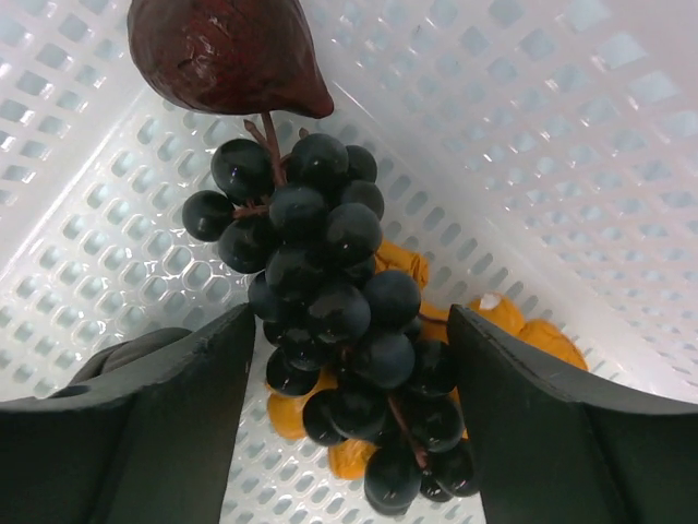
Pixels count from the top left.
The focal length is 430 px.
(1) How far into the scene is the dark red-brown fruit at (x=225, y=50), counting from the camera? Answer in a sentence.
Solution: Measured from the camera, the dark red-brown fruit at (x=225, y=50) is 113 mm away.
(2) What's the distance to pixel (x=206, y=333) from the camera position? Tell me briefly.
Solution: The camera is separated from pixel (x=206, y=333) by 114 mm.
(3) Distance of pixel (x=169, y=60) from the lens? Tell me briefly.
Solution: Pixel (x=169, y=60) lies at roughly 115 mm from the camera.
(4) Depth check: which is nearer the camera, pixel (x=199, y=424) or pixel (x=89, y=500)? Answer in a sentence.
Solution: Pixel (x=199, y=424) and pixel (x=89, y=500) differ in depth, and the closer of them is pixel (x=89, y=500).
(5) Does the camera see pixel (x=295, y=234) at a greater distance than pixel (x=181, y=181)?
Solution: Nope
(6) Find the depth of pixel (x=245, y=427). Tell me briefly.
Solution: The camera depth at pixel (x=245, y=427) is 186 mm.
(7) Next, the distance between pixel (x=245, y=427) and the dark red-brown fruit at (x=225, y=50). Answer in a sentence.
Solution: Taking depth into account, pixel (x=245, y=427) and the dark red-brown fruit at (x=225, y=50) are 148 mm apart.
